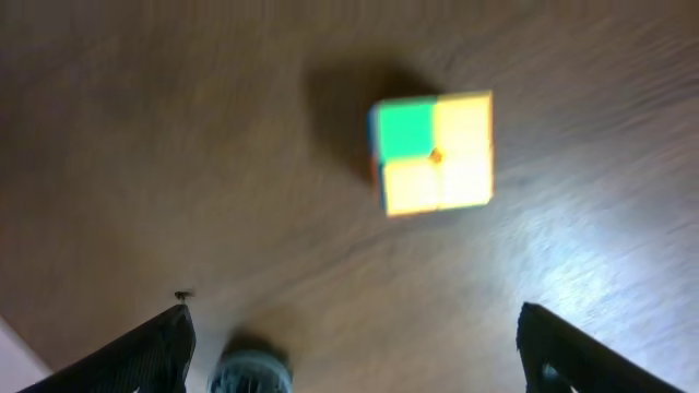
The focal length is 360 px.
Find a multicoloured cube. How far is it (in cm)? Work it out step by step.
Pixel: (430, 132)
Edges: (428, 97), (439, 208)
Apparent size = √((439 − 428)² + (208 − 97)²) = 112 px
Actual size ≈ 5.0 cm
Depth = focal length × actual size / apparent size = 360 × 5.0 / 112 = 16.1 cm
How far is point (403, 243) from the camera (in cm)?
22.2
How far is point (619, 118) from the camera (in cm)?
20.7
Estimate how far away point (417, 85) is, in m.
0.199
